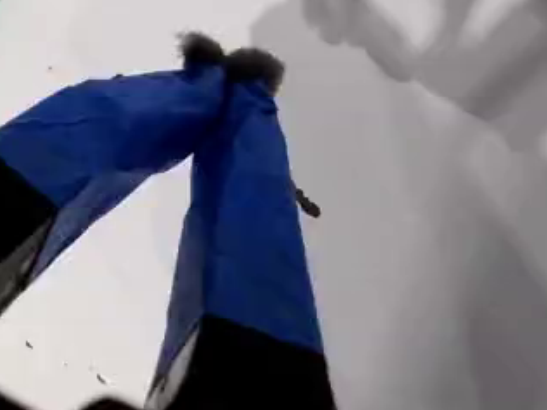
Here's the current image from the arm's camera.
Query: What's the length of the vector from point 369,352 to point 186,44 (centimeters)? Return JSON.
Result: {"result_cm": 8.8}
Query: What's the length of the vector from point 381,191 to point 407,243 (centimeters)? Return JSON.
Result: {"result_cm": 1.2}
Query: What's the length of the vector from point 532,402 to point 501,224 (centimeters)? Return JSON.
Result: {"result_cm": 3.6}
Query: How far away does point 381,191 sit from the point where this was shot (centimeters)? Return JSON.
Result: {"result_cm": 18.9}
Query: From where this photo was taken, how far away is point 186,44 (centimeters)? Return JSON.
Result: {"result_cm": 21.4}
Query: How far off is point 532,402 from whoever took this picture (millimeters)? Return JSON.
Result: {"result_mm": 178}
